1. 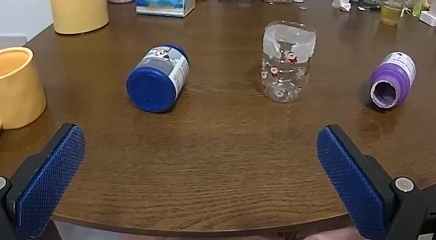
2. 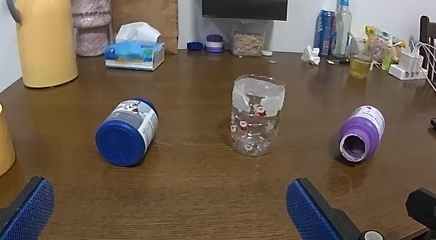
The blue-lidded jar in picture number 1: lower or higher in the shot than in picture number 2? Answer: higher
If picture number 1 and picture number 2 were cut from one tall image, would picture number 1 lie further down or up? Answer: down
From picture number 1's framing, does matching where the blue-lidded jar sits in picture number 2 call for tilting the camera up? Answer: yes
